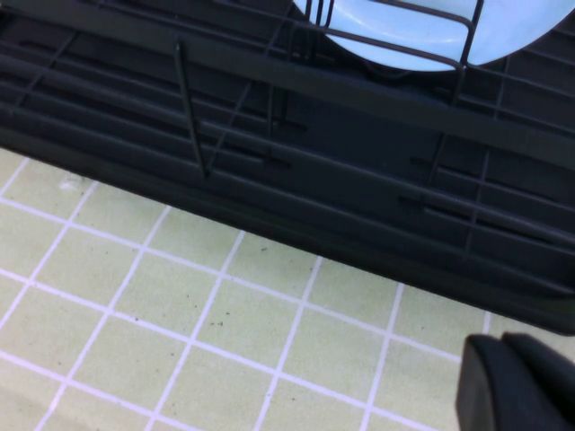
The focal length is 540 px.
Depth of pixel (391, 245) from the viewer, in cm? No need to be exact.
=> 31 cm
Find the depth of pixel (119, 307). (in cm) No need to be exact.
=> 30 cm
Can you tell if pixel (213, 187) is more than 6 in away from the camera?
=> Yes
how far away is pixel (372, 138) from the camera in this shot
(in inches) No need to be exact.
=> 14 in
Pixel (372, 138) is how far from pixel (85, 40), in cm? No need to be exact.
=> 21 cm
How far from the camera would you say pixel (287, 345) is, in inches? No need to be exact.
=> 11 in
